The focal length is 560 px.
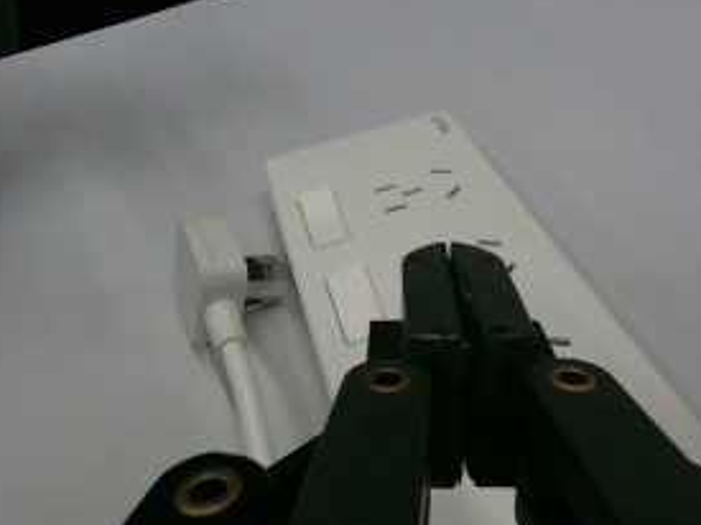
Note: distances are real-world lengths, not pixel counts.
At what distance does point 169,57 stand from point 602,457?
0.392 metres

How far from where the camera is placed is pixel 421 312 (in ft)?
0.260

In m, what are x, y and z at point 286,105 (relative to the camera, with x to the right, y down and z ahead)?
(-0.035, -0.088, 0.315)

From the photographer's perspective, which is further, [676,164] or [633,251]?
[676,164]

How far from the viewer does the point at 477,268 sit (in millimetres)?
89

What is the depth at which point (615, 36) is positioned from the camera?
315mm

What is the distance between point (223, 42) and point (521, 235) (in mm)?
288

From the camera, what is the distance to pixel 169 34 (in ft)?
1.344

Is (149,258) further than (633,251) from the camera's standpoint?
Yes

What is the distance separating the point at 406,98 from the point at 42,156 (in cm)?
20.1

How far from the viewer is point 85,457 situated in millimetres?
182

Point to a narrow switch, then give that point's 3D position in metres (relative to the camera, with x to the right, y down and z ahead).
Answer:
(322, 217), at (-0.010, -0.016, 0.204)

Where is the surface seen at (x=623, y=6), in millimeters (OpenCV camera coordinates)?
(177, -167, 341)

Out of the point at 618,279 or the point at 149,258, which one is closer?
the point at 618,279

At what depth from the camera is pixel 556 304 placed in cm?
16.1

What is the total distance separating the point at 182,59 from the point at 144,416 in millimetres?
268

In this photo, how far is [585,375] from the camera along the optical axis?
0.217 feet

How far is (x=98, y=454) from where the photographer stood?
0.596 ft
